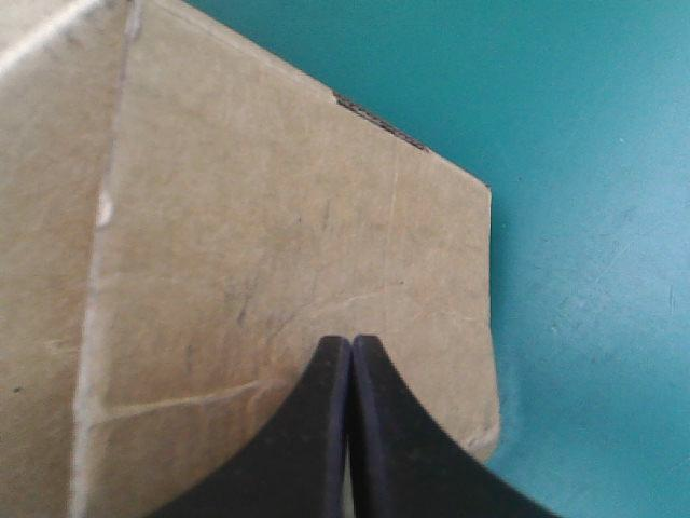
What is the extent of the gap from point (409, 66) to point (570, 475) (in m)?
0.217

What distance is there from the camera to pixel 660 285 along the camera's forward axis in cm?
22.0

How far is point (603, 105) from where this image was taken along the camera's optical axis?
9.63 inches

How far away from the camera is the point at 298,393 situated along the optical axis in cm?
9.1

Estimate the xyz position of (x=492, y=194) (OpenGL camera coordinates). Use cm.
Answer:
(7.3, 1.9, -26.3)

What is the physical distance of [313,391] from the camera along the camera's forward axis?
92 millimetres

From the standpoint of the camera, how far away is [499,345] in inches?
9.74

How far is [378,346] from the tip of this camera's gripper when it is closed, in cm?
1.5

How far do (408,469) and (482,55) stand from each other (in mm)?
252

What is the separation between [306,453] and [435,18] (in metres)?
0.276

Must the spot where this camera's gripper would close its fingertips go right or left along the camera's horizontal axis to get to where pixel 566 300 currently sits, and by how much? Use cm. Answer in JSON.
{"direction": "right", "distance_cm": 9.7}

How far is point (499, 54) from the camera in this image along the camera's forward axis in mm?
275

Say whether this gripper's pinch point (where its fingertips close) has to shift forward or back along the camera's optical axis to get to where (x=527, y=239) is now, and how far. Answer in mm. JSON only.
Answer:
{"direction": "forward", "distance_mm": 128}

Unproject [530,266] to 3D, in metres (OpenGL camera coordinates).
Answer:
(0.086, -0.015, -0.247)

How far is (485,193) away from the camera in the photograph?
0.227 meters

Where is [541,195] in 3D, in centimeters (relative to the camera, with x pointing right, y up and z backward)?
(9.3, 1.8, -25.0)

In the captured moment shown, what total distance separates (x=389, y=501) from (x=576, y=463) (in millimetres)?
196

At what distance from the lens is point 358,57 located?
12.57 inches

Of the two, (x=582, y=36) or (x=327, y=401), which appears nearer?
(x=327, y=401)

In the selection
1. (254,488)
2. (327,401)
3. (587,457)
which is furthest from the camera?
(587,457)

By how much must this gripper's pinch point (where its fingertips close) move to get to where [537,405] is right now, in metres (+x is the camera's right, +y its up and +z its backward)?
(0.083, -0.043, -0.112)

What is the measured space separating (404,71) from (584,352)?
173 mm

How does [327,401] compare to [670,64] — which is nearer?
[327,401]

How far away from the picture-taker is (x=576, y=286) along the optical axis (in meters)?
0.236

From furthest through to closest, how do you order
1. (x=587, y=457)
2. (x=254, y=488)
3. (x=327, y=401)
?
(x=587, y=457) → (x=327, y=401) → (x=254, y=488)

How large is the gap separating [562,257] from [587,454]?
8.3cm

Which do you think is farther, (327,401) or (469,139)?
(469,139)
